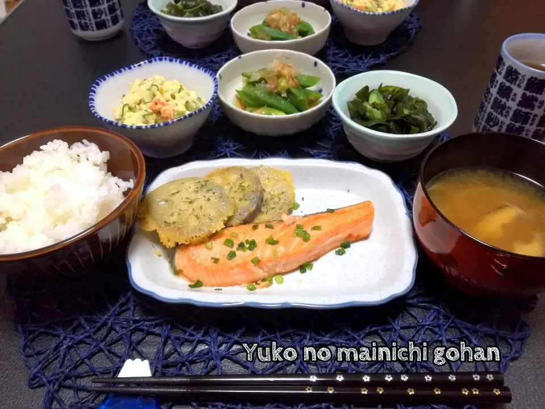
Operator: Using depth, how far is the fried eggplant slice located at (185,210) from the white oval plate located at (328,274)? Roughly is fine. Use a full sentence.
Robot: Between the fried eggplant slice located at (185,210) and the white oval plate located at (328,274), the distance is 107 mm.
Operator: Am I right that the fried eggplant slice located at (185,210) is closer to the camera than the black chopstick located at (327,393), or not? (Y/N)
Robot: N
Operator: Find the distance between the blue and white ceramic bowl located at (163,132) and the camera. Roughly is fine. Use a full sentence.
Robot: The camera depth at the blue and white ceramic bowl located at (163,132) is 413 mm.
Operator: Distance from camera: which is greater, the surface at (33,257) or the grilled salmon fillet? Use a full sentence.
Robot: Of the surface at (33,257) and the grilled salmon fillet, the more distant from the viewpoint is the grilled salmon fillet.
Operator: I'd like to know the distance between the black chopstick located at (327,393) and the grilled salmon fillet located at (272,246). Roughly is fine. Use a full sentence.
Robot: The real-world distance between the black chopstick located at (327,393) and the grilled salmon fillet located at (272,246) is approximately 103 mm.
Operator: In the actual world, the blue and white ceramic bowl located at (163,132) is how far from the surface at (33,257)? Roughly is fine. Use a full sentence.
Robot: distance from the blue and white ceramic bowl located at (163,132) to the surface at (33,257) is roughly 143 mm
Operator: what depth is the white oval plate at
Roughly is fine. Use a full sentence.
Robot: Measured from the camera, the white oval plate is 372 mm away.
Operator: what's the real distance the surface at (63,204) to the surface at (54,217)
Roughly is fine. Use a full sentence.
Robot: The Euclidean distance from the surface at (63,204) to the surface at (54,217) measures 10 mm.
